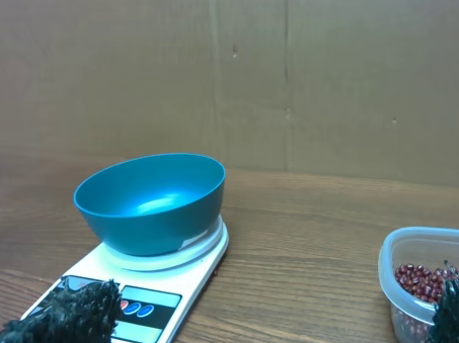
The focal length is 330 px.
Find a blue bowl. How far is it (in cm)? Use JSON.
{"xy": [148, 202], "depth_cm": 45.0}
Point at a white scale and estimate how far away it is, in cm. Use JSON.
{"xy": [162, 281], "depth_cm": 34.1}
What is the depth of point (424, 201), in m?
0.53
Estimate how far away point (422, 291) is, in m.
0.30
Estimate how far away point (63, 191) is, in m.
0.60
